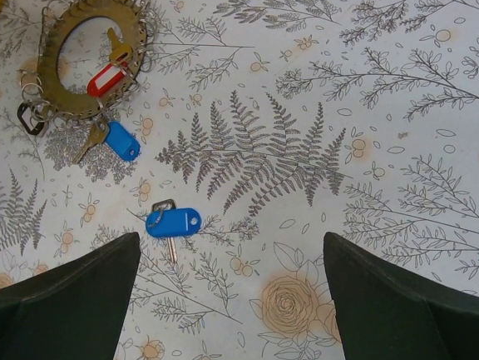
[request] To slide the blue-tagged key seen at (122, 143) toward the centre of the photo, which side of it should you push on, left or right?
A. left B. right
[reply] A
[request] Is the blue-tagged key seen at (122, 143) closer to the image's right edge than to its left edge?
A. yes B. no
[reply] B
